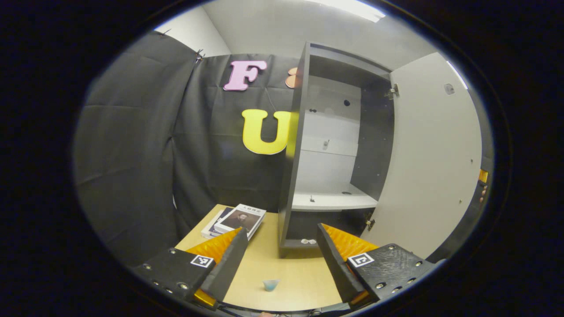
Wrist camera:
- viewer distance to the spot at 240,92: 16 in
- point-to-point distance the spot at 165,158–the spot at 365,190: 24 in
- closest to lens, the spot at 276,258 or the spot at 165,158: The spot at 276,258
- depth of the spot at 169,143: 15 in
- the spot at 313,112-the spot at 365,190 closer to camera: The spot at 365,190
